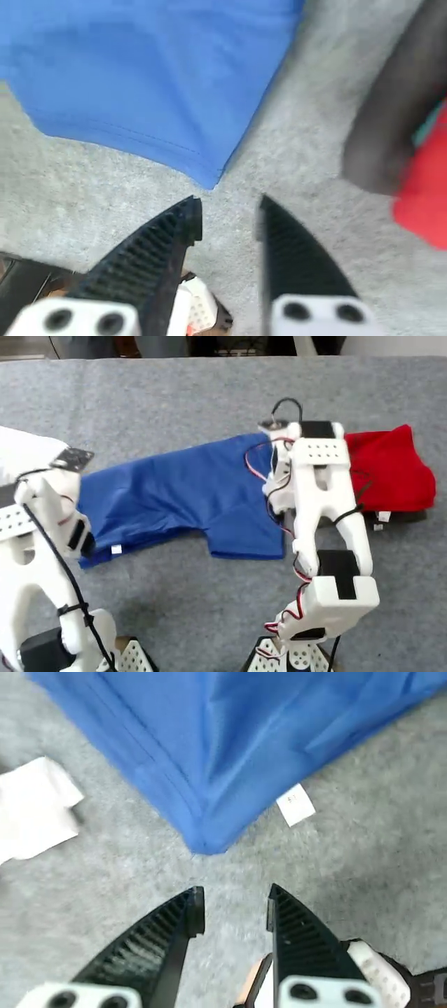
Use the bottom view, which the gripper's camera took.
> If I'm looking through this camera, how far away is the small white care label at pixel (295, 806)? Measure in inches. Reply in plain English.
It's 7.1 inches away.
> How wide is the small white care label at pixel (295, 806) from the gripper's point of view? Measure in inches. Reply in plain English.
It measures about 0.7 inches.
